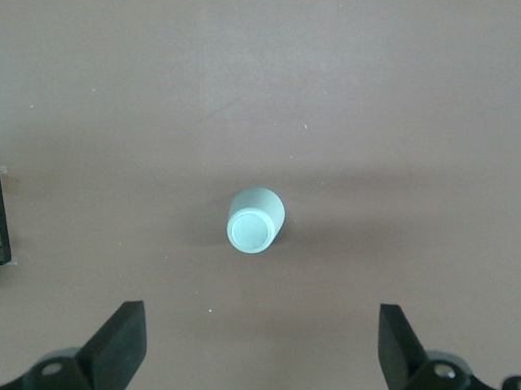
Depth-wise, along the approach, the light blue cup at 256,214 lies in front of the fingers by 30 cm.
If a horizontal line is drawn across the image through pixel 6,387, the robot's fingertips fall above it.
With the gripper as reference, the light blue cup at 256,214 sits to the left.
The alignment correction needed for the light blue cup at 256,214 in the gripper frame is 3 cm to the left and 3 cm down.
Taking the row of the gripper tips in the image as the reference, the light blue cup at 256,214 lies above it.
